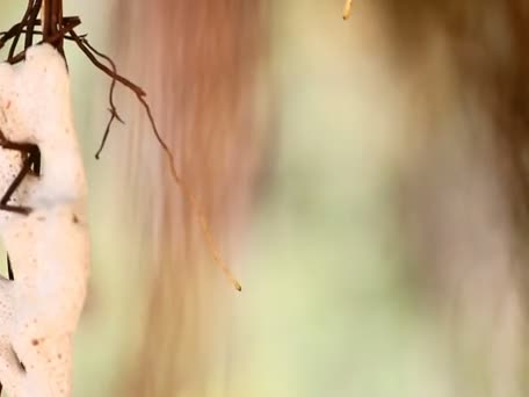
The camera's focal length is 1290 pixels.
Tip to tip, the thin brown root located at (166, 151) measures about 100 millimetres.
